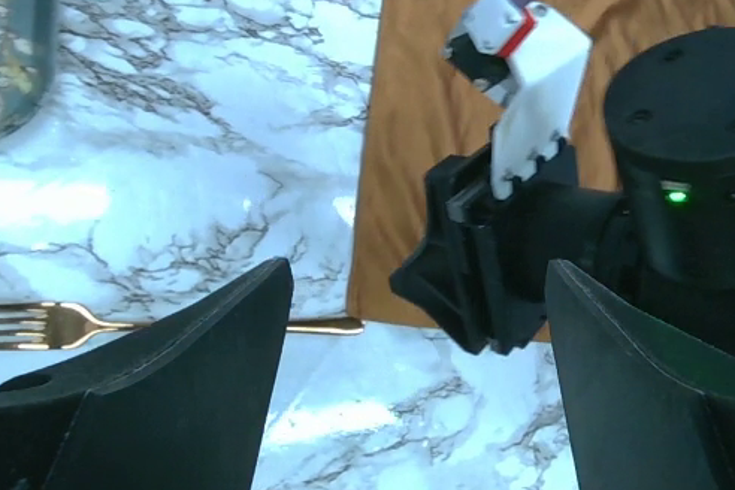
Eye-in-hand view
The left/right gap between the gripper fingers and the fork @ (30, 326) measures 0.202 m to the left.
